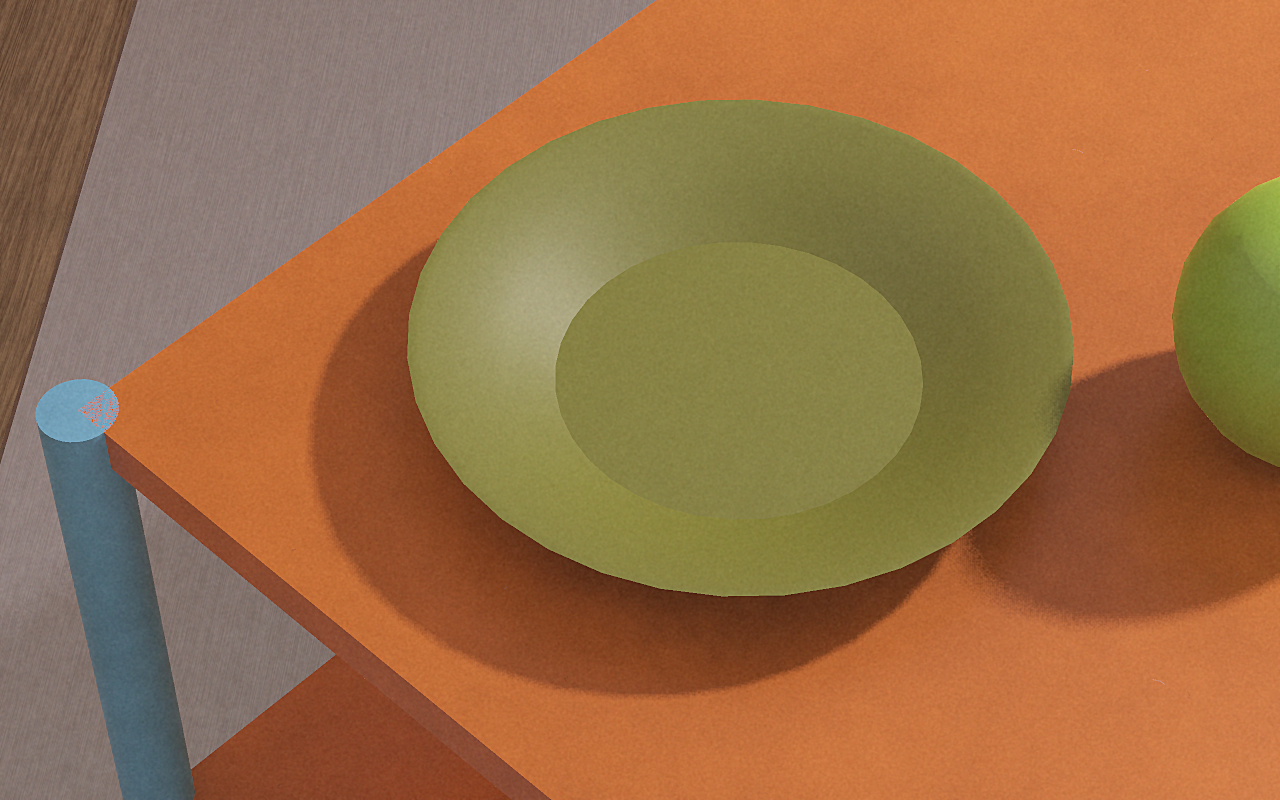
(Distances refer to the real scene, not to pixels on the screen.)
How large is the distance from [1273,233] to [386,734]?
0.313m

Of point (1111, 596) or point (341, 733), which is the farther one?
point (341, 733)

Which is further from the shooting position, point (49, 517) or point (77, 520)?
point (49, 517)

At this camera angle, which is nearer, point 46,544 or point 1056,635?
point 1056,635

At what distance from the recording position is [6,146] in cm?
224.8

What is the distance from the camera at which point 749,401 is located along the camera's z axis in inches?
29.95

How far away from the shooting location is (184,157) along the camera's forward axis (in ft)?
3.518

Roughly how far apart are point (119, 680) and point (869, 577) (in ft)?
0.746

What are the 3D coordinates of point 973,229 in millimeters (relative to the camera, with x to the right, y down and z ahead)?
(81, -42, 780)

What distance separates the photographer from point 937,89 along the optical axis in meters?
0.836

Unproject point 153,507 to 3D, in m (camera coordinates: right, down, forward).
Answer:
(-0.148, 0.033, 0.974)

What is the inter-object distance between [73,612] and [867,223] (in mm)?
294

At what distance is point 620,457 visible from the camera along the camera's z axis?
2.459 feet

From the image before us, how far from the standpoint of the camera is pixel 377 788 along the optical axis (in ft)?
2.923

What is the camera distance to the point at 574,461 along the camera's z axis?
0.746 meters

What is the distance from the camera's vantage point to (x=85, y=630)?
0.824 m

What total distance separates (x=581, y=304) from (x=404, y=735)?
177mm
